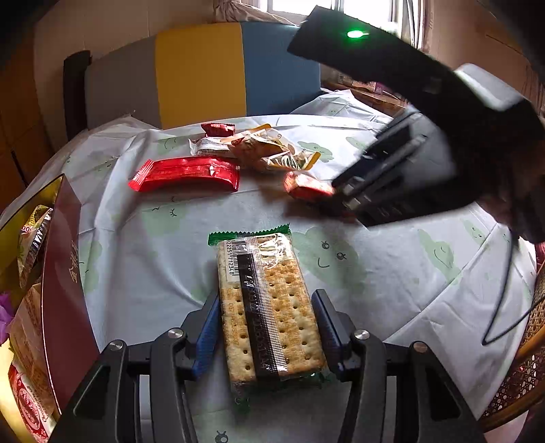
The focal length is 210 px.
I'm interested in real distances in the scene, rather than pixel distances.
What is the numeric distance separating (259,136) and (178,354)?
0.230 m

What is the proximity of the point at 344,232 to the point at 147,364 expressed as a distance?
0.538ft

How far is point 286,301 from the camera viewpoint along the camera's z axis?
0.340ft

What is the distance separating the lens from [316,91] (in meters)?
0.803

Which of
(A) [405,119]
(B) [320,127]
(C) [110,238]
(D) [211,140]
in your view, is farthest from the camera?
(B) [320,127]

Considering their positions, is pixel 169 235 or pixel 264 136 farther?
pixel 264 136

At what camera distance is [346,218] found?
18.0 cm

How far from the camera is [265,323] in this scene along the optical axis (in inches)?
3.75

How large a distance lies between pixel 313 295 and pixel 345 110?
0.815 m

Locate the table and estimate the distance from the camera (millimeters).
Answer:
(392, 293), 129 millimeters

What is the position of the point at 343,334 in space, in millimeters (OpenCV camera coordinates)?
(31, 39, 75)

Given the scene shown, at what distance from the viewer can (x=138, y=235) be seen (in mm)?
154

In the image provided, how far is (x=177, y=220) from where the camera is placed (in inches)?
6.58

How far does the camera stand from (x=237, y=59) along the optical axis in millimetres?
636

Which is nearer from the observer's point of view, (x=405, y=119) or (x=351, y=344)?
(x=351, y=344)

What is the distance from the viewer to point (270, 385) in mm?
82

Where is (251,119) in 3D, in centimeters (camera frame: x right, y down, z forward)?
(-3.1, -23.0, 35.9)

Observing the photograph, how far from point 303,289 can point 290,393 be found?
0.189 feet
